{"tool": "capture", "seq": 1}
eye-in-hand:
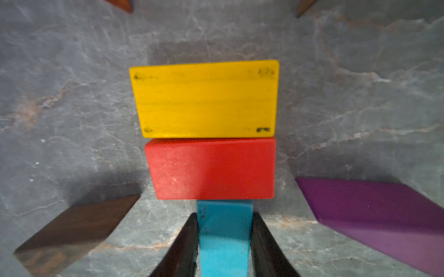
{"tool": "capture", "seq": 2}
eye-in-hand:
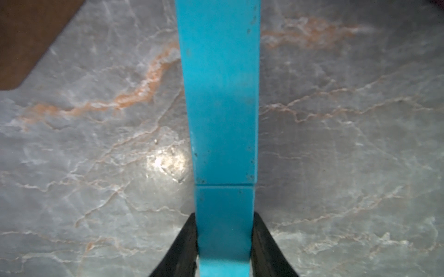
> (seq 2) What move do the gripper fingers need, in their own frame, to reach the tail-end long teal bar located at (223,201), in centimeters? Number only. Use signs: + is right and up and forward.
[0.0, 2.6, -0.7]
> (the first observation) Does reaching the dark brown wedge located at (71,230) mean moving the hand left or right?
left
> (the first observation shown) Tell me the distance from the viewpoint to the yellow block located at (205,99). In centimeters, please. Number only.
6.6
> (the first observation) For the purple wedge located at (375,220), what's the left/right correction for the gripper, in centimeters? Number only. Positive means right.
6.2
